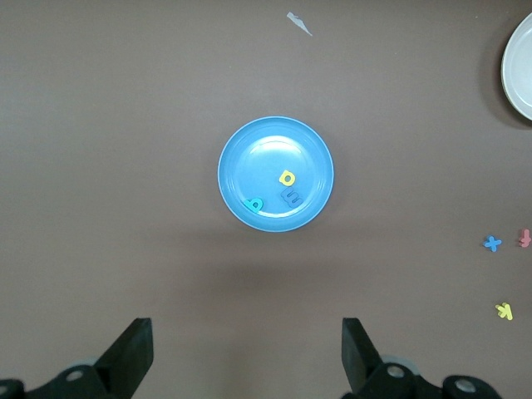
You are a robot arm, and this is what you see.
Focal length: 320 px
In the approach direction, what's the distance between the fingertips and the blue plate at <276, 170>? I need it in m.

approx. 0.410 metres

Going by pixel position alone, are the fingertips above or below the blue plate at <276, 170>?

below

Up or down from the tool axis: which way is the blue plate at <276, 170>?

up

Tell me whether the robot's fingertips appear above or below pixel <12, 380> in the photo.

above

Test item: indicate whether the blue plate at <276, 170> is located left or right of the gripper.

right

